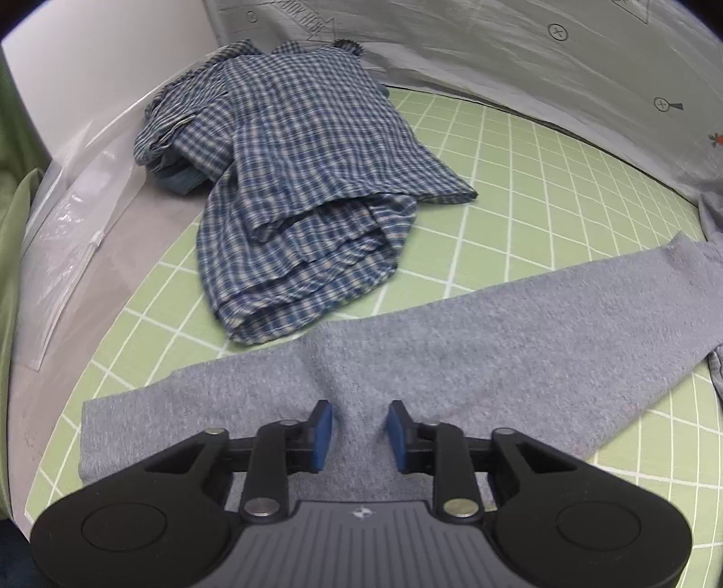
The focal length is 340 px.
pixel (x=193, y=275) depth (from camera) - 0.225 meters
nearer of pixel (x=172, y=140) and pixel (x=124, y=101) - pixel (x=172, y=140)
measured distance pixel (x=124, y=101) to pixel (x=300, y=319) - 0.456 meters
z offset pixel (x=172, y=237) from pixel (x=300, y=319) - 0.050 meters
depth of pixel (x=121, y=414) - 0.160 meters
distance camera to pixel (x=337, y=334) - 0.189 meters
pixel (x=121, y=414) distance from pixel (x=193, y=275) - 0.113 meters
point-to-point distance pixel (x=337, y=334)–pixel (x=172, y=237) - 0.179 meters
